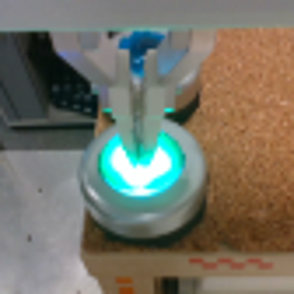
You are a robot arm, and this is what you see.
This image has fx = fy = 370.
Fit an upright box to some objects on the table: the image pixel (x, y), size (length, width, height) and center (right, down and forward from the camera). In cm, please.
round silver push light: [152, 197], [6.5, 5.7, 4.0], [-0.1, 2.1, 20.1] cm

